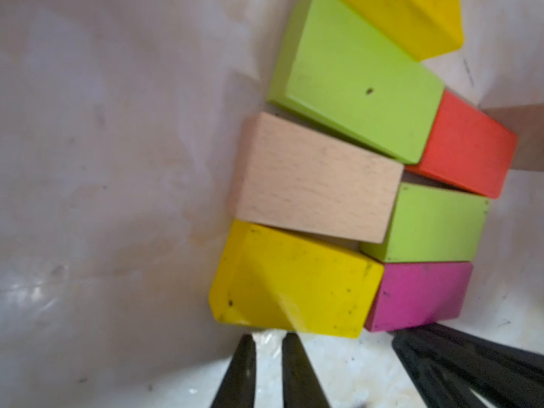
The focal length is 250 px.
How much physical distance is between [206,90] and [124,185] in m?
0.04

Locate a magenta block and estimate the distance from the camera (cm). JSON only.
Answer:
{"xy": [419, 293], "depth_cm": 11.4}

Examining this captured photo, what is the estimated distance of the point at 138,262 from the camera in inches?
3.05

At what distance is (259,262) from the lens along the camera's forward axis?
7.9cm

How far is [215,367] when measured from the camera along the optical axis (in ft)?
0.31

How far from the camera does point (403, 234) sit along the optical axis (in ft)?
0.34

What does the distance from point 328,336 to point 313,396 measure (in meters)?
0.05

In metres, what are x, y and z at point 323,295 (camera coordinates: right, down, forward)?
(0.018, 0.031, 0.092)

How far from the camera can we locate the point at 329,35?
0.07 m

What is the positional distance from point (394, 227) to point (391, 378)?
0.09 m

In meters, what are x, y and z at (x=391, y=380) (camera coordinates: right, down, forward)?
(0.066, 0.091, 0.143)

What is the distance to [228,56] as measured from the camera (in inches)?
3.02

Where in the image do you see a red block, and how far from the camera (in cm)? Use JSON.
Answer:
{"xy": [467, 148], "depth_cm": 10.8}

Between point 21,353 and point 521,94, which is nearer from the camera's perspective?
point 21,353

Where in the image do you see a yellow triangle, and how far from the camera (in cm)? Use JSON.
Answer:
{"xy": [404, 11], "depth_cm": 7.0}

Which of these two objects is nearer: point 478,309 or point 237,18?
point 237,18

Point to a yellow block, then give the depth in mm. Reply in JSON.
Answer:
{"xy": [293, 289], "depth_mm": 86}

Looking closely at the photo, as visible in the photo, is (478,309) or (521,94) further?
(478,309)

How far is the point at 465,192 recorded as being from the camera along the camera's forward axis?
119mm

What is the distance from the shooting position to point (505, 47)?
0.418ft

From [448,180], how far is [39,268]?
14.3 cm
